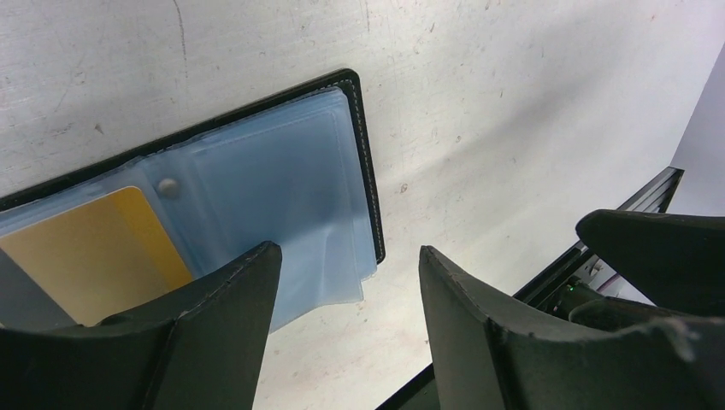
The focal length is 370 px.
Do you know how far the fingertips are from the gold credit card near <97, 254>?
84mm.
